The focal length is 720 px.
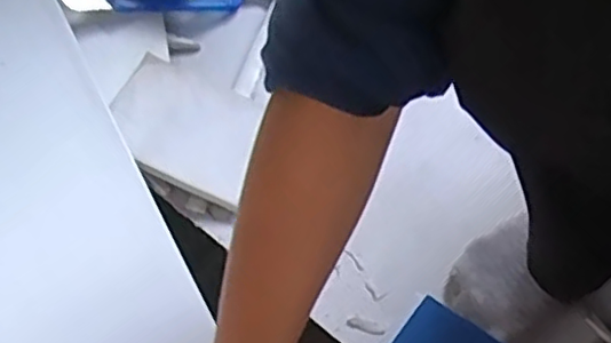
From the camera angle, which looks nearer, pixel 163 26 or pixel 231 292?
pixel 231 292

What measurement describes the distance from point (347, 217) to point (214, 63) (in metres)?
0.341

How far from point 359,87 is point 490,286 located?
0.899 feet

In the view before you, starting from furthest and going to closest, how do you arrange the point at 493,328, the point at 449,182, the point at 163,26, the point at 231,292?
the point at 163,26 → the point at 449,182 → the point at 493,328 → the point at 231,292

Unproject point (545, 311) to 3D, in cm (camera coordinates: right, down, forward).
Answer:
(18.0, 10.5, 52.6)

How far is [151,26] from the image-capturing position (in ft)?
2.174

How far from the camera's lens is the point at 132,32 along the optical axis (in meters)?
0.652

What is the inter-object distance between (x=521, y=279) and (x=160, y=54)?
14.76 inches

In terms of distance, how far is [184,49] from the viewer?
26.84 inches

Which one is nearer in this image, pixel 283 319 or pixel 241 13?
pixel 283 319

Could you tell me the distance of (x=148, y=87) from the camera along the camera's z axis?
61.8 centimetres

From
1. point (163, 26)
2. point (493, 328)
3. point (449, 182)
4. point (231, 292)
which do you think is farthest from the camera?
point (163, 26)

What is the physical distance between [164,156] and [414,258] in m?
0.223

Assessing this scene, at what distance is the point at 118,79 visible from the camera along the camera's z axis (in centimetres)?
64.4

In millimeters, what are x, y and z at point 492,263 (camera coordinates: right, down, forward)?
(145, 72, 547)

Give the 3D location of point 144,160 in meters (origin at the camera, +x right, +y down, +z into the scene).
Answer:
(-0.131, -0.008, 0.592)

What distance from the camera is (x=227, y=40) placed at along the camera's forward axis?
0.691m

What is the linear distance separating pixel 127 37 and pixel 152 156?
0.123 meters

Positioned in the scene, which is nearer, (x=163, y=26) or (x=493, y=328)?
(x=493, y=328)

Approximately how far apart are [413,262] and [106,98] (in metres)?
0.300

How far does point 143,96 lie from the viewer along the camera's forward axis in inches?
24.14

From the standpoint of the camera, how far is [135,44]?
25.84 inches

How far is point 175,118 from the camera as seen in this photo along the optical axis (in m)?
0.616
